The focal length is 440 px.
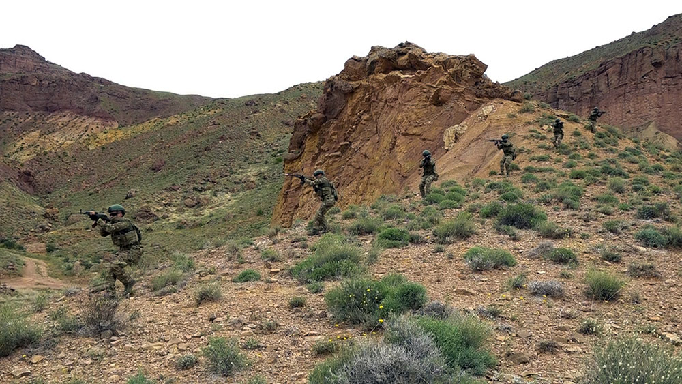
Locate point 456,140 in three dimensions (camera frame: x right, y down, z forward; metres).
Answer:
(5.63, -2.52, 21.33)

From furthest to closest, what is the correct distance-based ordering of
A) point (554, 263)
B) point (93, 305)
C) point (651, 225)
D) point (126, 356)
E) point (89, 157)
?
point (89, 157) > point (651, 225) > point (554, 263) > point (93, 305) > point (126, 356)

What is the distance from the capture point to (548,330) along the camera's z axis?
5297 millimetres

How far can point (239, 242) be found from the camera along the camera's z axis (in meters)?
12.9

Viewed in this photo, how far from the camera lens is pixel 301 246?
443 inches

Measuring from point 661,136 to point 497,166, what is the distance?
37.6 m

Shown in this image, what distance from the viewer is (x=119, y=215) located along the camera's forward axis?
843 cm

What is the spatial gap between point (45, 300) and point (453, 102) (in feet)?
62.8

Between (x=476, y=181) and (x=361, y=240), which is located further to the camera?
(x=476, y=181)

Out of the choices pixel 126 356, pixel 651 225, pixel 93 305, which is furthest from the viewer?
pixel 651 225

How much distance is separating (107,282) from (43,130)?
76.7 meters

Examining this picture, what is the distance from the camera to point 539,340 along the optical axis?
16.5 feet

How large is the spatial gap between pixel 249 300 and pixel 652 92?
5828cm

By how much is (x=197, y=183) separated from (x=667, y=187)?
38689mm

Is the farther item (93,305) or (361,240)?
(361,240)

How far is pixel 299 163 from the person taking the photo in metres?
28.0

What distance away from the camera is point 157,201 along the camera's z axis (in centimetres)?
3941

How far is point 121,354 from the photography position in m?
5.27

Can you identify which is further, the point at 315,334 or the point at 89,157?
the point at 89,157

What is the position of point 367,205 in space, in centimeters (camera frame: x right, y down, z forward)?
(116, 60, 1930)

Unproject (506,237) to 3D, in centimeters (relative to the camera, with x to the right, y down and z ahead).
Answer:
(379, 105, 1003)

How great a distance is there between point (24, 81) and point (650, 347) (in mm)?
97588

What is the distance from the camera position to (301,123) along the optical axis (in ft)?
93.6
